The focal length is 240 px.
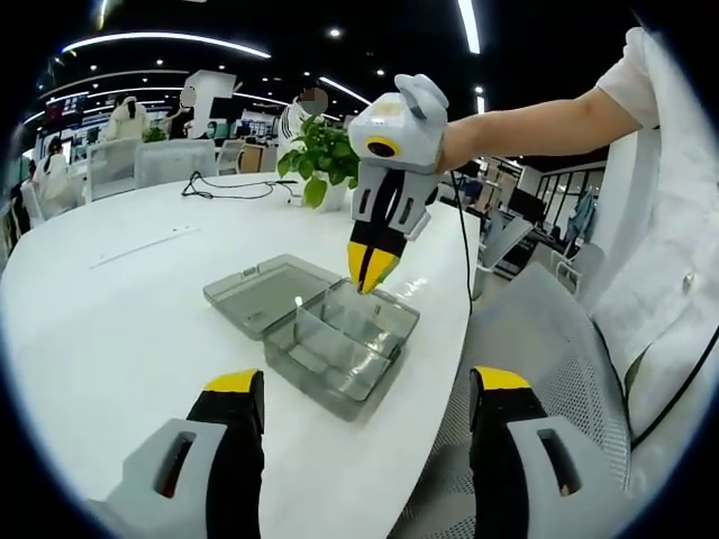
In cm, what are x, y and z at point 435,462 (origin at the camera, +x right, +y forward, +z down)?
(7.0, 16.8, 19.3)

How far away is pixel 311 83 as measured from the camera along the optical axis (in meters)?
4.053

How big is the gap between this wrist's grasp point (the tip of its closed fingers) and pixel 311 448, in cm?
11.1

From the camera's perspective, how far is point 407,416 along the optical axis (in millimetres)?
202

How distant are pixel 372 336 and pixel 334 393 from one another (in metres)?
0.132

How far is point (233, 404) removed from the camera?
0.220 feet

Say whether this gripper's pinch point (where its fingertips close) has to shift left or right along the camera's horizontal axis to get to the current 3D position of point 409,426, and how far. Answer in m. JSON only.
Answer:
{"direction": "right", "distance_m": 0.040}

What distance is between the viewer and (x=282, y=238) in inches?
19.25

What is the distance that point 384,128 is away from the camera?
0.149 meters

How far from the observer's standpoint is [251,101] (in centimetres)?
396.2

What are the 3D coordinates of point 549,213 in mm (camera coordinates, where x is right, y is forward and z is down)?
(3926, 3797, -1147)

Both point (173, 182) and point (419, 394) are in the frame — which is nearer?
point (419, 394)

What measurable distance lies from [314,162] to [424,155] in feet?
1.806

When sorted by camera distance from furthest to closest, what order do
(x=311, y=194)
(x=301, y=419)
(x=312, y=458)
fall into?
1. (x=311, y=194)
2. (x=301, y=419)
3. (x=312, y=458)

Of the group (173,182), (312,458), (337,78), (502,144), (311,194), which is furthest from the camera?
(337,78)

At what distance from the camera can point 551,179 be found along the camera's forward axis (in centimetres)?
403.9

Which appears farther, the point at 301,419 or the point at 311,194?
the point at 311,194

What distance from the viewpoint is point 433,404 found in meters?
0.219

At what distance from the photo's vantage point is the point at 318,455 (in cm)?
14.8

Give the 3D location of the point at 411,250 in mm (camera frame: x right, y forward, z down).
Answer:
(123, 611, -44)

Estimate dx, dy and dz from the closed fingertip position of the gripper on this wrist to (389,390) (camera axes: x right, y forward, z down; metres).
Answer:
(0.023, 0.113, 0.072)

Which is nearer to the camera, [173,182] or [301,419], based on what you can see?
[301,419]

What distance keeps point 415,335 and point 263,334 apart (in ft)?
0.675

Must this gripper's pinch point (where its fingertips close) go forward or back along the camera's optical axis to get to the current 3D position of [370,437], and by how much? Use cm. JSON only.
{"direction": "forward", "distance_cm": 5.9}

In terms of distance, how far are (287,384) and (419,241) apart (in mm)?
578

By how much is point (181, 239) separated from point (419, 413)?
509mm

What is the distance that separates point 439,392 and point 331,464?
14.8 centimetres
